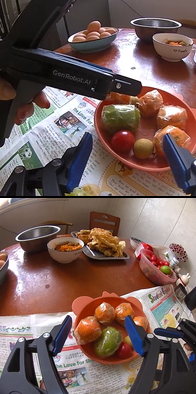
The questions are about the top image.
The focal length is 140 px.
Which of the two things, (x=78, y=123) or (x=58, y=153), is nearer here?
(x=58, y=153)

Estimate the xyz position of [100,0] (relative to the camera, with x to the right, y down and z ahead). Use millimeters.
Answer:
(-23, -816, 954)

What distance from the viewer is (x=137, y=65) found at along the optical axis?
33.8 cm

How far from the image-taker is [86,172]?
166 mm

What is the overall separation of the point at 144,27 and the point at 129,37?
13.7 cm

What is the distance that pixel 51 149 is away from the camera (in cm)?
20.4

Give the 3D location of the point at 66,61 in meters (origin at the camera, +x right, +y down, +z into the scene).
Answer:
(-0.022, -0.025, 0.093)

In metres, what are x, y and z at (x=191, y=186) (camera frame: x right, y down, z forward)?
(0.047, 0.047, 0.049)

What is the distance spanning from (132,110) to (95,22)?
42.0cm

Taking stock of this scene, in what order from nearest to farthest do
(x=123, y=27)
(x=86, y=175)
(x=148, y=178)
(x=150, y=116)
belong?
(x=148, y=178)
(x=86, y=175)
(x=150, y=116)
(x=123, y=27)

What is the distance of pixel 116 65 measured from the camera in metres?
0.356

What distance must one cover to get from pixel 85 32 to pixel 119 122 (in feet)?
1.429

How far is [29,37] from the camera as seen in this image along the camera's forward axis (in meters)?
0.093

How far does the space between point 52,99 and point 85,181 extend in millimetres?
198

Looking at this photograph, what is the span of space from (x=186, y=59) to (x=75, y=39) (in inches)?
14.49

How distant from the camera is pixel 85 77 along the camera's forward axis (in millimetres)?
98

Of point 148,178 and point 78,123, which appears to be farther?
point 78,123

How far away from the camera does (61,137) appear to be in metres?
0.218

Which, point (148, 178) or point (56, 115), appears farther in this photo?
point (56, 115)

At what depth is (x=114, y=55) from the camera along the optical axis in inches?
15.89

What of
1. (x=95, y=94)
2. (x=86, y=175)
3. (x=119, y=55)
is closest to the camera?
(x=95, y=94)

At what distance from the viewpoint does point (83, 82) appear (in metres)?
0.098

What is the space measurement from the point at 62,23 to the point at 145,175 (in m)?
0.894
